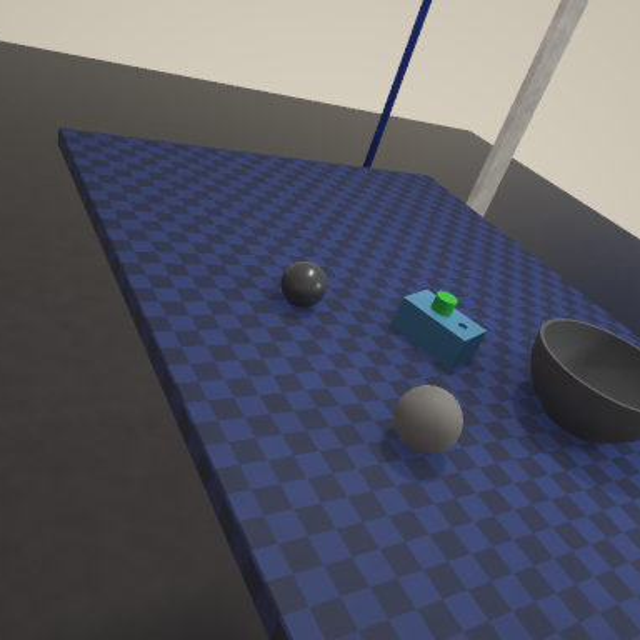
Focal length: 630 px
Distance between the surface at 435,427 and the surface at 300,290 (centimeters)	24.9
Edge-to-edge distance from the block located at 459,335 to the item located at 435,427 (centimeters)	13.0
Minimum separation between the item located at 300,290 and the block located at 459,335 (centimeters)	9.8
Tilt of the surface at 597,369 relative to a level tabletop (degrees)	61
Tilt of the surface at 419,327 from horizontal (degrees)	90
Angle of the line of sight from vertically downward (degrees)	59
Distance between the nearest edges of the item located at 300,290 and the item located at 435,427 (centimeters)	18.4
